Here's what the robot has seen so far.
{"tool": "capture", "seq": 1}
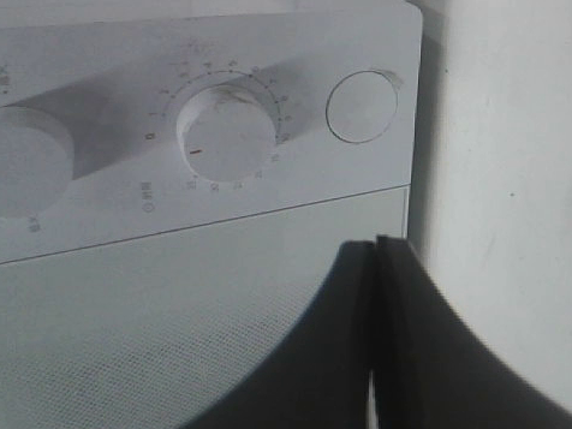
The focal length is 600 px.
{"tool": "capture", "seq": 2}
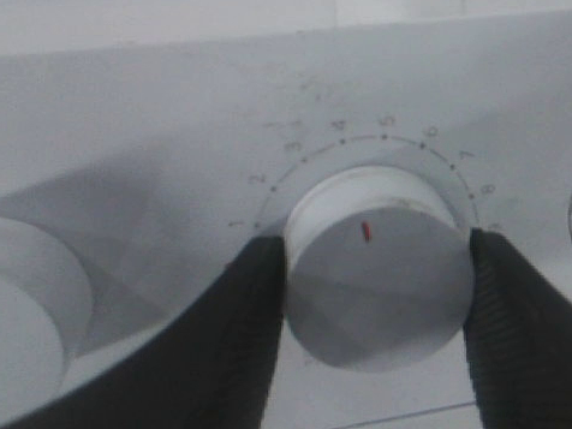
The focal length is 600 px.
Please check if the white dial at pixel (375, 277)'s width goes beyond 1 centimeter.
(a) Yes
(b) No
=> (a)
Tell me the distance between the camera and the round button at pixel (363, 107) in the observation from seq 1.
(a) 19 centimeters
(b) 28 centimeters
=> (b)
